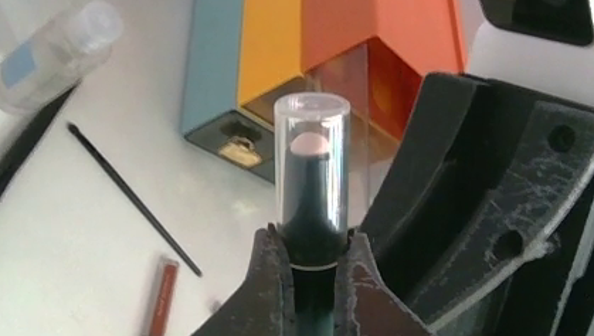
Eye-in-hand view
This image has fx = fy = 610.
Prompt: The surface at x=428, y=185 and the surface at x=525, y=81: distance (centimetres)? Round it.
Response: 5 cm

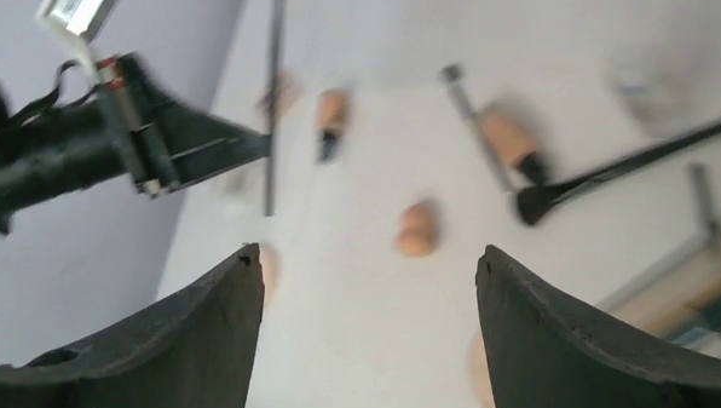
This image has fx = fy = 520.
Prompt: The surface at x=368, y=168 and the surface at x=82, y=157: distance (centimetres)? Round it.
Response: 33 cm

